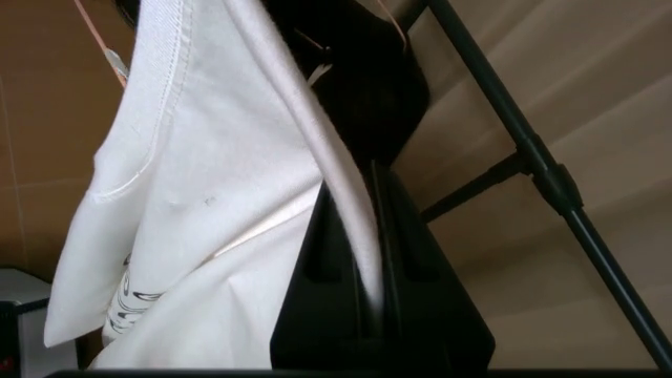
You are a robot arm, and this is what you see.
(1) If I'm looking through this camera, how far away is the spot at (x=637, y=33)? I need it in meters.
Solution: 0.451 meters
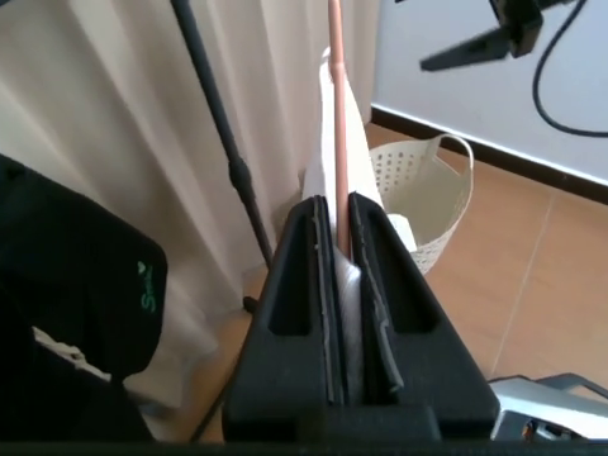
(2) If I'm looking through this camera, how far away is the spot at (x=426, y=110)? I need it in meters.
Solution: 1.645 meters
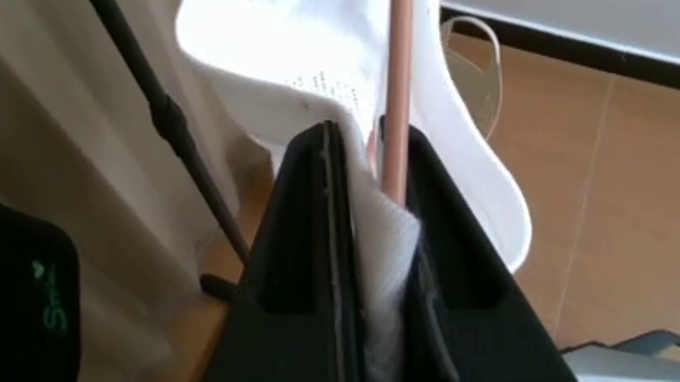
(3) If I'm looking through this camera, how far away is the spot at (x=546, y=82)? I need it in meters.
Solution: 1.626 meters
